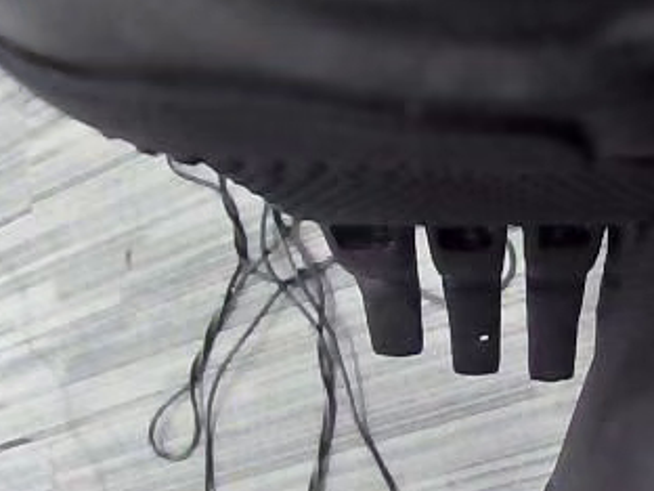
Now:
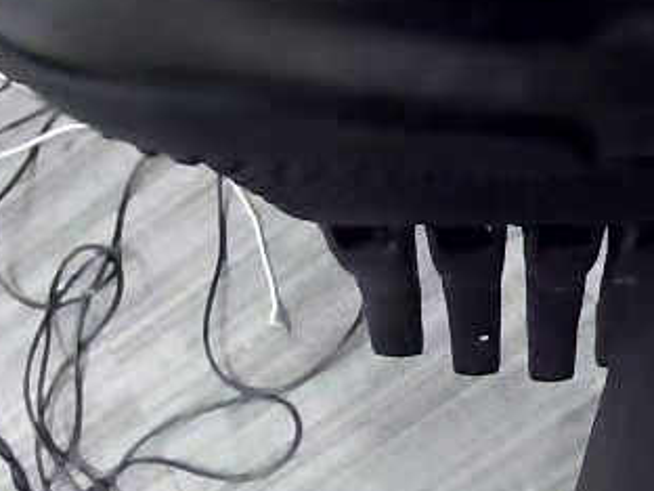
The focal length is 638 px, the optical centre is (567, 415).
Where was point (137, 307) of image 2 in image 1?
hidden
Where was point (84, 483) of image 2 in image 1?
[298, 262]
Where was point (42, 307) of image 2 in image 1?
hidden
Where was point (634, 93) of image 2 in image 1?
on the gripper
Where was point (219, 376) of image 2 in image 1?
hidden
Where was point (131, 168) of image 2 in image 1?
out of view
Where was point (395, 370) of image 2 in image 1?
hidden
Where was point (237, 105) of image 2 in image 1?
on the gripper
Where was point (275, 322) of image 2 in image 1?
hidden
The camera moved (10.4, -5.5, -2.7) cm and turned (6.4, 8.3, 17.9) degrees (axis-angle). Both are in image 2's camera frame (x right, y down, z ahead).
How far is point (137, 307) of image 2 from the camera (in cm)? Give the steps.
Same point in image 1: hidden, so can't triangulate
Depth ≈ 75.5 cm
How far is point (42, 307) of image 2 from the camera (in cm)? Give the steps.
Same point in image 1: hidden, so can't triangulate
Depth ≈ 78.1 cm
